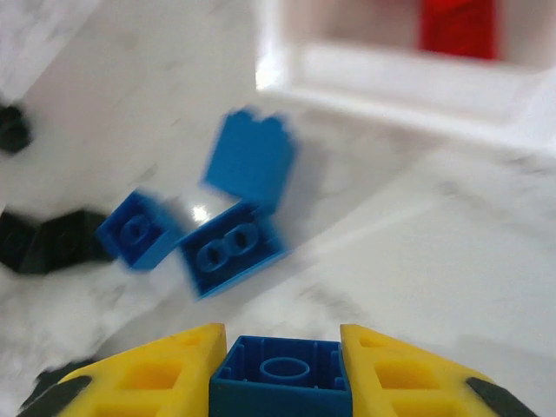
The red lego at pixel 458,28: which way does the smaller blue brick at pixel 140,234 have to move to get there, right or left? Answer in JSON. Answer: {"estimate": "right"}
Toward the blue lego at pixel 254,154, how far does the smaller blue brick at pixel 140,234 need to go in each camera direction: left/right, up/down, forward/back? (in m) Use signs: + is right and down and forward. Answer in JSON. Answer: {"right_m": 0.062, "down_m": -0.038, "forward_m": -0.024}
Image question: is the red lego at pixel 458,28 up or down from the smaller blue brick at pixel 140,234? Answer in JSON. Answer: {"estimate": "up"}
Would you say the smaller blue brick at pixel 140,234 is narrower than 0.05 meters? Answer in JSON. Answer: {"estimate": true}
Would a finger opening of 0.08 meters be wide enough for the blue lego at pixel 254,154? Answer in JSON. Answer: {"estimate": true}
